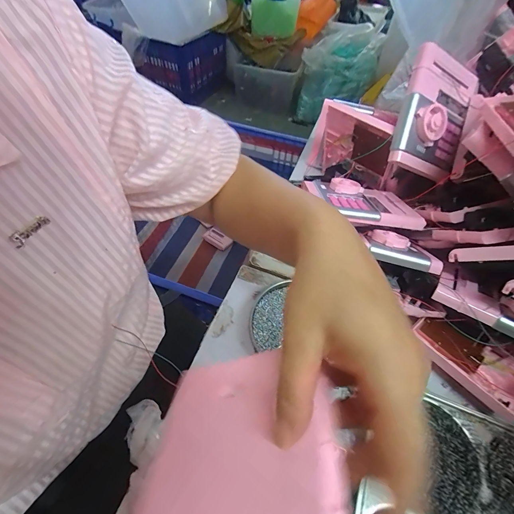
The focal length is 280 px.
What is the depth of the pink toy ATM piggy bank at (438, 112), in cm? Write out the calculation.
Endpoints: (448, 53), (410, 171)
True size ~ 18.6 cm
Size in the image = sqrt((448 - 410)**2 + (171 - 53)**2) = 124 px
Depth = focal length * true size / size in the image = 280 * 18.6 / 124 = 42.0 cm
